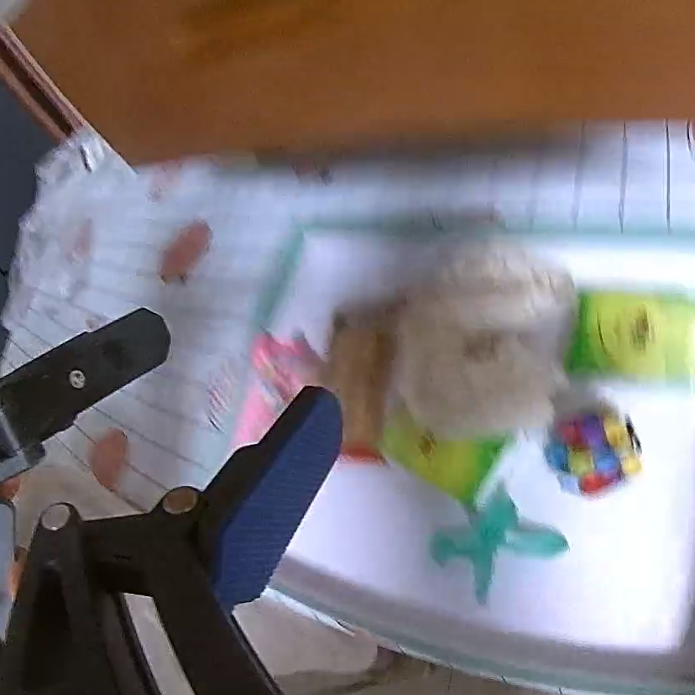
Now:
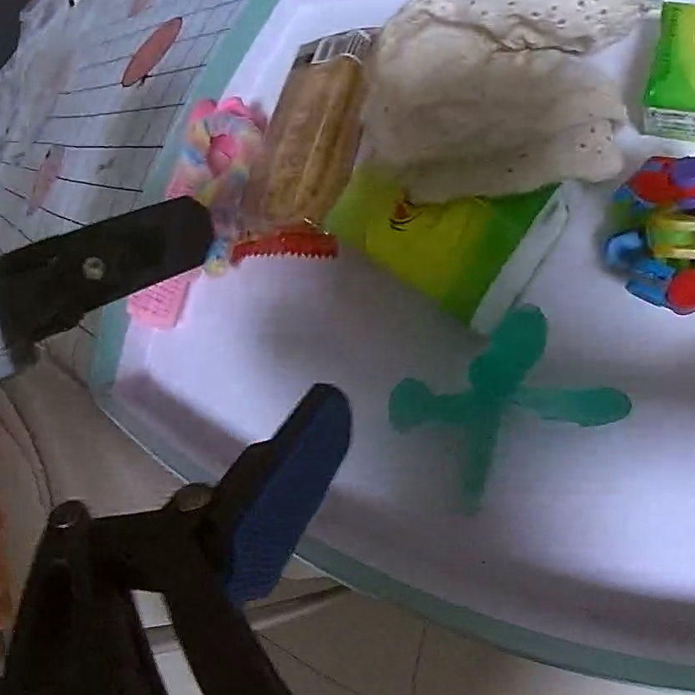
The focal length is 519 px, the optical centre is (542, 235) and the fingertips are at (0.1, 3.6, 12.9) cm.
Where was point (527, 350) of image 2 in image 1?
[507, 519]
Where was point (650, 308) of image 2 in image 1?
[579, 494]
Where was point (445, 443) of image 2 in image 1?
[462, 570]
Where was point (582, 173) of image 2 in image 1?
[532, 419]
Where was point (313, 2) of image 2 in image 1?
[329, 253]
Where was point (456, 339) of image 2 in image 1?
[464, 513]
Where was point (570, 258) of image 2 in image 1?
[527, 469]
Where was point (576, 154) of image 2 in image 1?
[527, 408]
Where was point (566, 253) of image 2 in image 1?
[525, 466]
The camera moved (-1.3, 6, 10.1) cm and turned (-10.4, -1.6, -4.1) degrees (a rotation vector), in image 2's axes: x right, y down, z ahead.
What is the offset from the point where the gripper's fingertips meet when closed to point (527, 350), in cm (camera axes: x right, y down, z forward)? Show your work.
Match in image 1: (507, 519)
Lens distortion: too large to triangulate
Estimated depth: about 15.2 cm
Right of the camera = (x - centre x) * depth / focal length = (527 - 542) * 15.2 / 519 = -0.4 cm
Down from the camera = (y - centre y) * depth / focal length = (350 - 235) * 15.2 / 519 = 3.4 cm
From the fingertips = (right, down, depth) - fingertips = (-0.4, 3.4, 15.2) - (0.1, 3.6, 12.9) = (-0.5, -0.2, 2.3) cm
Would the fingertips close on that exact spot? no
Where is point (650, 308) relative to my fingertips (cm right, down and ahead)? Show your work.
Match in image 1: (579, 494)
Lens distortion: too large to triangulate
Estimated depth: about 14.4 cm
Right of the camera = (x - centre x) * depth / focal length = (650 - 542) * 14.4 / 519 = 3.0 cm
Down from the camera = (y - centre y) * depth / focal length = (308 - 235) * 14.4 / 519 = 2.0 cm
From the fingertips = (right, down, depth) - fingertips = (3.0, 2.0, 14.4) - (0.1, 3.6, 12.9) = (2.9, -1.6, 1.5) cm
Would the fingertips close on that exact spot? no
